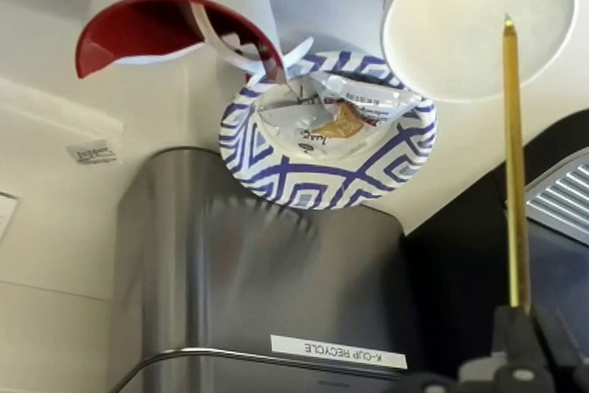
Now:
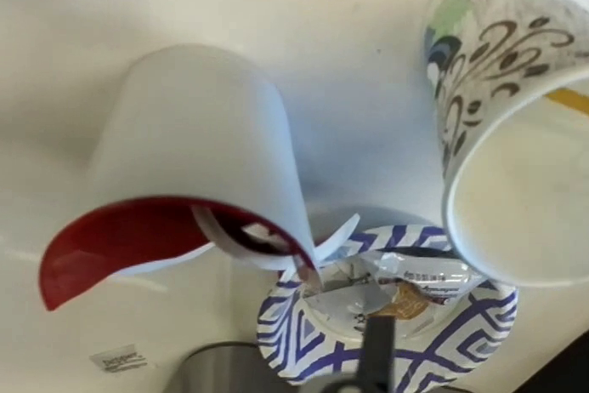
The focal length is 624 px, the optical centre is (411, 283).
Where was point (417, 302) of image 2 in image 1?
[354, 123]
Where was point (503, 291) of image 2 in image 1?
[425, 120]
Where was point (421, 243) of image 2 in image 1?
[362, 70]
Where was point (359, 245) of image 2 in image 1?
[310, 65]
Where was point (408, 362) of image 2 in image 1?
[342, 179]
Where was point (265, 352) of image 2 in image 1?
[224, 154]
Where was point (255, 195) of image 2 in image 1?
[242, 3]
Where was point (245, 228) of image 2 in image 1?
[223, 36]
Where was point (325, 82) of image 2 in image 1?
out of view
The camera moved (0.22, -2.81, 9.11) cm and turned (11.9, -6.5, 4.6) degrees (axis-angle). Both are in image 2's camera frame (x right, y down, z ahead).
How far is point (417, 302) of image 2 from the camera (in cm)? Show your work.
Same point in image 1: (354, 123)
Lens distortion: small
With the camera's turn undone = (354, 123) rotated by (-11.9, 6.5, -4.6) degrees = (419, 258)
Parallax in y = 258 - 302 = -44 px
Pixels from centre = 258 - 283 = -25 px
Depth = (focal length * move down - pixels from centre * move ahead) / parallax = (624 * (-2.81) - (-25) * 9.11) / (-44) = (-1753.44 - (-227.75)) / (-44) = -1525.69 / (-44) = 34.7 cm
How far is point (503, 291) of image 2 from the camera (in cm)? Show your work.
Same point in image 1: (425, 120)
Lens distortion: small
With the camera's turn undone = (425, 120) rotated by (-11.9, 6.5, -4.6) degrees = (487, 249)
Parallax in y = 249 - 291 = -42 px
Pixels from centre = 249 - 283 = -34 px
Depth = (focal length * move down - pixels from centre * move ahead) / parallax = (624 * (-2.81) - (-34) * 9.11) / (-42) = (-1753.44 - (-309.74)) / (-42) = -1443.7 / (-42) = 34.4 cm
